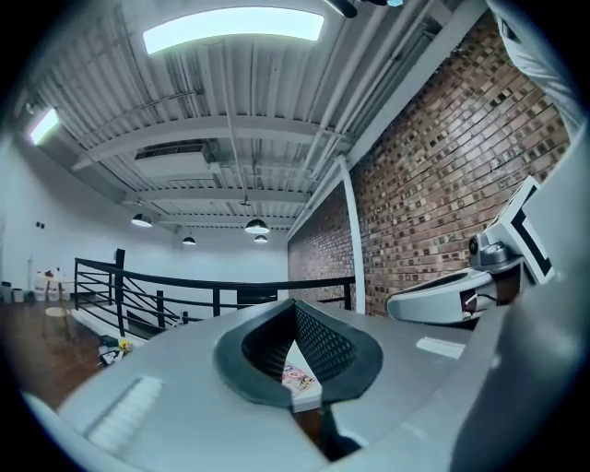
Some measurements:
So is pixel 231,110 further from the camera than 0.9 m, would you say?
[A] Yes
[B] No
A
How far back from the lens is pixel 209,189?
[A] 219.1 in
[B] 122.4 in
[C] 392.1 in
B
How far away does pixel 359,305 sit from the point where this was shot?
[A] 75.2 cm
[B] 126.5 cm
B
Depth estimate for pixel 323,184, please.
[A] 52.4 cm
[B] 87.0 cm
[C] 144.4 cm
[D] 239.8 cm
D
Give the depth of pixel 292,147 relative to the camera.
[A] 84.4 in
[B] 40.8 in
A
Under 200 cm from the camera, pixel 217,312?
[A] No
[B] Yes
B
